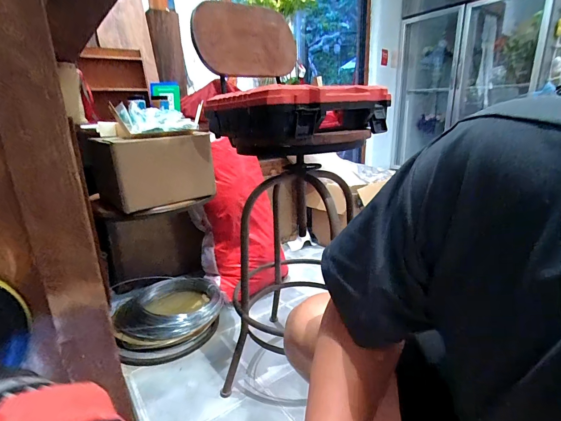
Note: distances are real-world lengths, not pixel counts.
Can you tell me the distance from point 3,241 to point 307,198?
1.622m

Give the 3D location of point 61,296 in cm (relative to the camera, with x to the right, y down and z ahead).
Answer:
(-14.5, 5.7, 21.2)

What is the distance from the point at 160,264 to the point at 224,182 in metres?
0.542

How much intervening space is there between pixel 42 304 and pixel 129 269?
141.9 cm

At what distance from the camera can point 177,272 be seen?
1575 mm

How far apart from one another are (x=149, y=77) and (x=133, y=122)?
1021 mm

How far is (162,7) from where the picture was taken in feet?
6.038

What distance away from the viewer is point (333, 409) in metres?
0.341

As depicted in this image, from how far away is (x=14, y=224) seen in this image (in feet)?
0.623

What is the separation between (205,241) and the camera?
4.479 ft

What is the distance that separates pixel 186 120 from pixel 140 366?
0.789 m

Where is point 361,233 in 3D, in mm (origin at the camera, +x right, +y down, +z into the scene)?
(85, 24, 336)

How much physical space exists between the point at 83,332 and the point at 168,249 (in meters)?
1.324

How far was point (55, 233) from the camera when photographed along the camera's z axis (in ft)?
0.664

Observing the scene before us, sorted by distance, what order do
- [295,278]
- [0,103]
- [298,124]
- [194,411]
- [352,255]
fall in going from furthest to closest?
1. [295,278]
2. [194,411]
3. [298,124]
4. [352,255]
5. [0,103]

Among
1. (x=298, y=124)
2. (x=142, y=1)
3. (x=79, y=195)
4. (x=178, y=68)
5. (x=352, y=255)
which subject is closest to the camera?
(x=79, y=195)

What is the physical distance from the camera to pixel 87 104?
1.259 meters

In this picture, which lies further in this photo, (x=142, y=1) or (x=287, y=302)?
(x=142, y=1)

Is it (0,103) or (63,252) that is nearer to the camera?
(0,103)

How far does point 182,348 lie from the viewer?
110.2 centimetres

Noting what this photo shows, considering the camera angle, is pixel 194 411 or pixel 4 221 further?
pixel 194 411

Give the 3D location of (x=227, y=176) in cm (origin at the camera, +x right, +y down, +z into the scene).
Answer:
(-21.8, -14.0, 132.1)

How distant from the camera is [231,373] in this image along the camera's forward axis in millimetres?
863
